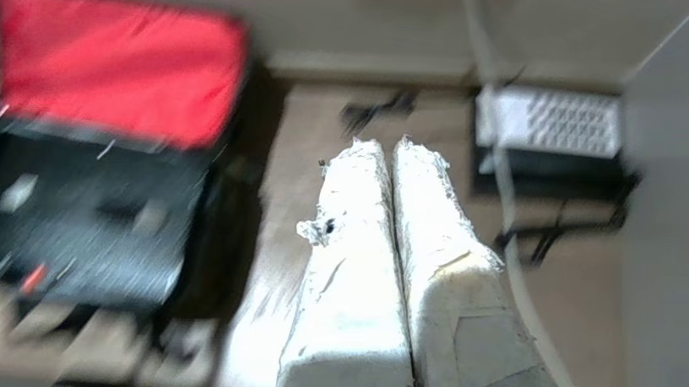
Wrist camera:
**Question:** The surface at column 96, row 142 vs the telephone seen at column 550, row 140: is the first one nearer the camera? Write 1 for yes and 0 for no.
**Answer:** 1

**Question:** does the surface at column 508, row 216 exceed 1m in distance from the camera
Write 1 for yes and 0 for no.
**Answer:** 0

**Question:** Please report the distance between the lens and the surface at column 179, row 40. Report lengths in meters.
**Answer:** Approximately 0.686m.

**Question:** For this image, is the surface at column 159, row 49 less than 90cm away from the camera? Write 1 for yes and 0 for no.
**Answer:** 1

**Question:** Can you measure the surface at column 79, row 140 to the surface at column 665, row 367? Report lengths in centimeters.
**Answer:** Approximately 76.2cm.

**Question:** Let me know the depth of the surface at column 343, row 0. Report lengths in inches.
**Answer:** Approximately 25.7in.

